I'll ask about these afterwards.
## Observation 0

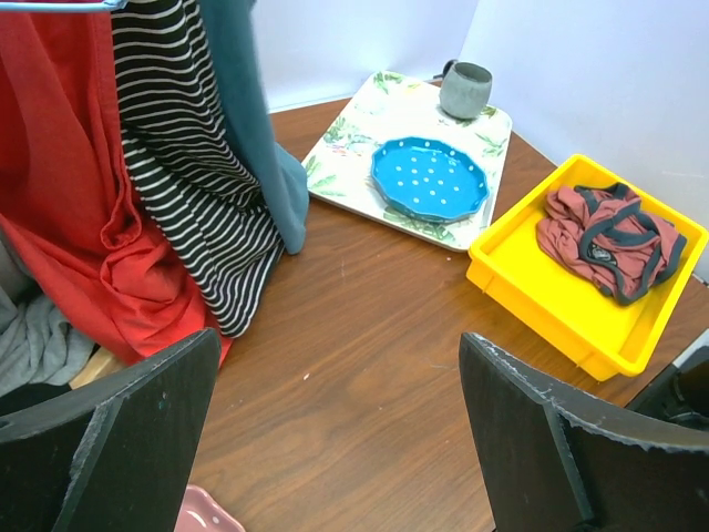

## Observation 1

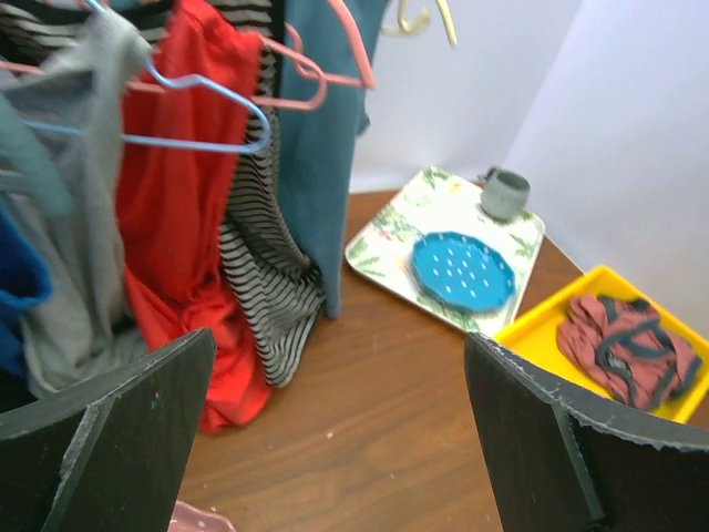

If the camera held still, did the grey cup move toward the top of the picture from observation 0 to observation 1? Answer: No.
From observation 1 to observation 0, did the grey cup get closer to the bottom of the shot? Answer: No.
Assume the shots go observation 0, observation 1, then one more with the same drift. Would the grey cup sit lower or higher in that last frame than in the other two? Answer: Lower.
